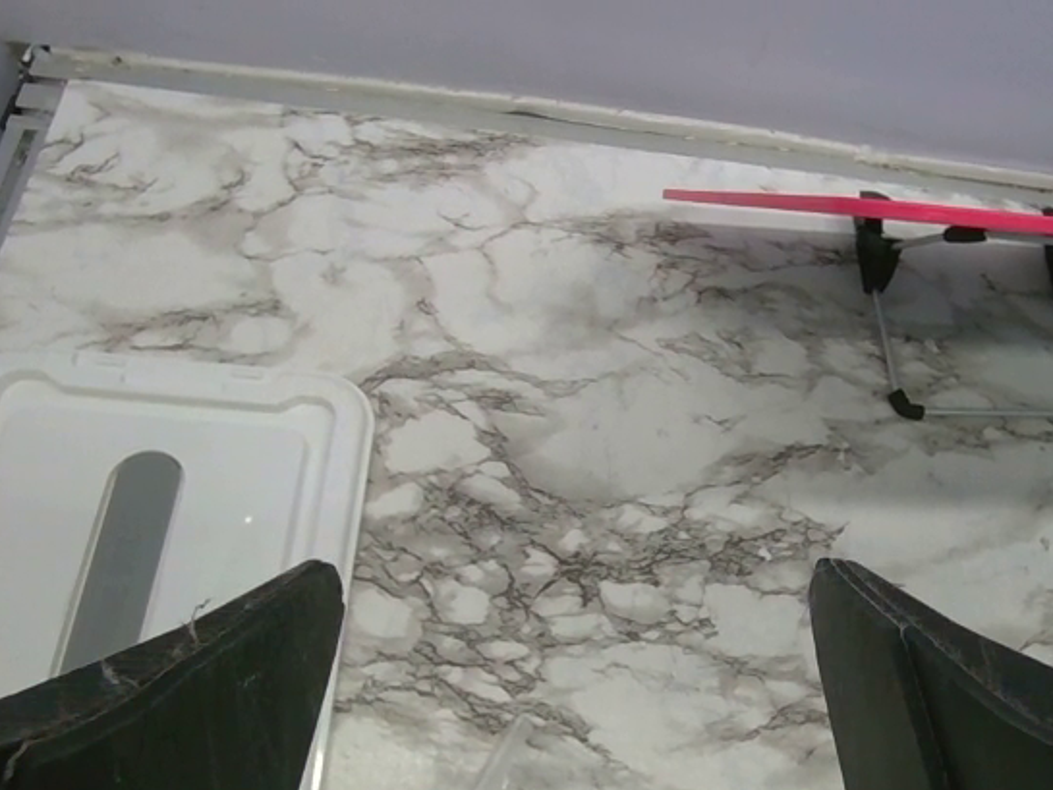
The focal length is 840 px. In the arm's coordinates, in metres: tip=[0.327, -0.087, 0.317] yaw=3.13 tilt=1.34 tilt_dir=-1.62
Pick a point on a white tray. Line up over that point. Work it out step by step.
White tray: at (84, 561)
Spot straight below the gripper: (504, 783)
Offset right in the image ≈ -0.214 m
Offset up in the image ≈ 0.098 m
Image right, in the arm's axes = (cos(yaw), sin(yaw)) = (cos(3.13), sin(3.13)) = (-1.000, 0.012)
Image up, in the arm's axes = (-sin(yaw), cos(yaw)) = (-0.012, -1.000)
Move = offset right × image right + offset up × image up = -0.214 × (-1.000, 0.012) + 0.098 × (-0.012, -1.000) = (0.213, -0.101) m
New position = tip + move = (0.327, -0.087) + (0.213, -0.101) = (0.540, -0.188) m
Distance to move = √(0.213² + (-0.101)²) = 0.236 m
Already lined up (within 0.02 m)? 0.236 ≥ 0.02, so no
